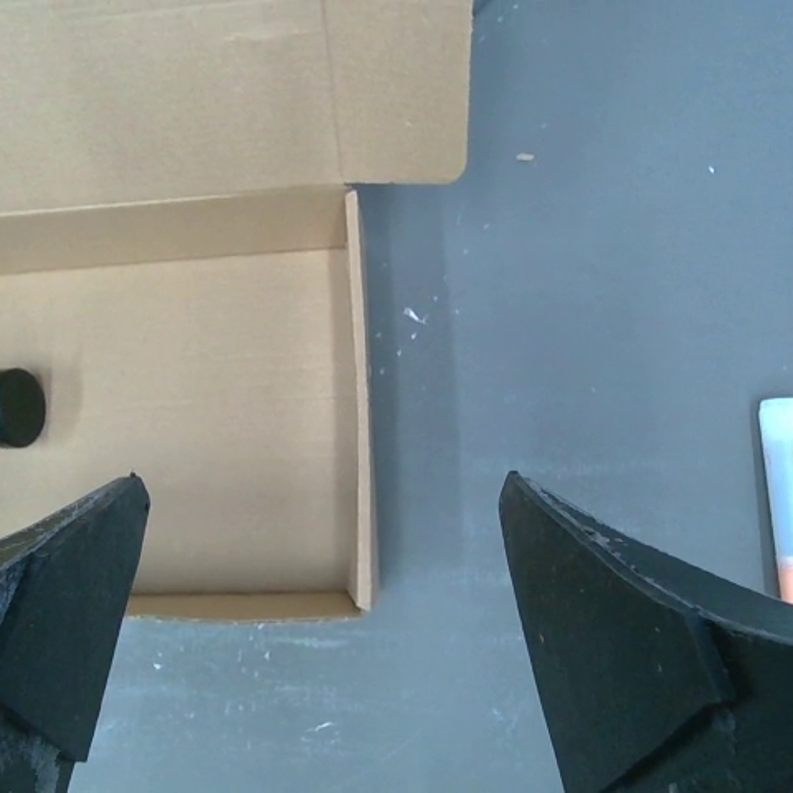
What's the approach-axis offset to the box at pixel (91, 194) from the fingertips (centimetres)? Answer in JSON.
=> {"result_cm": 18.5}
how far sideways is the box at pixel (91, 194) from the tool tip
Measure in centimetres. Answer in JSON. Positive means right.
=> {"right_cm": -11.0}
